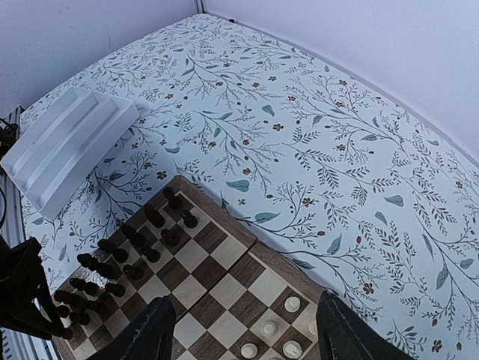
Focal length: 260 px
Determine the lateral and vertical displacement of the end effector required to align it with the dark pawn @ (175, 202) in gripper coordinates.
You'd move 8.1 centimetres to the left and 7.1 centimetres down.
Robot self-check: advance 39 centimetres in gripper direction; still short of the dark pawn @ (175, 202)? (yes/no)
no
